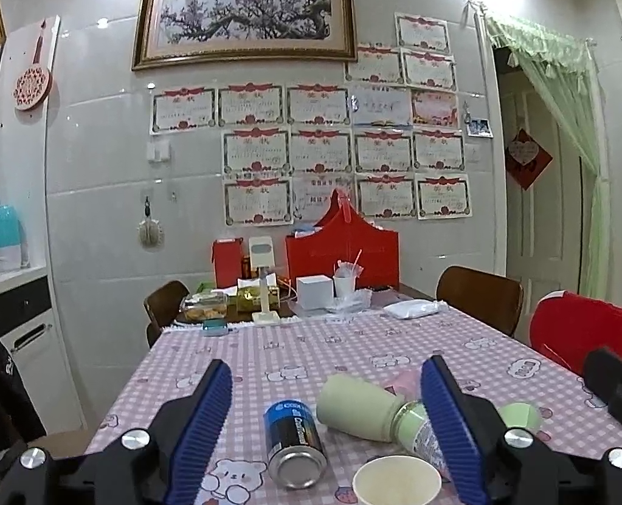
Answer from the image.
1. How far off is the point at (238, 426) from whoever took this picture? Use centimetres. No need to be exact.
51 cm from the camera.
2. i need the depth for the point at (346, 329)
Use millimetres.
It's about 933 mm away.
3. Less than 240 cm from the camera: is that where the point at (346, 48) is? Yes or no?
yes
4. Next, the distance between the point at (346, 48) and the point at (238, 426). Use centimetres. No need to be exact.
approx 152 cm
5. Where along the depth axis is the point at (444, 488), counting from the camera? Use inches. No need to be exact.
Somewhere near 13 in.
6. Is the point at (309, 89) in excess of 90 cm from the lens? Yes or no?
yes
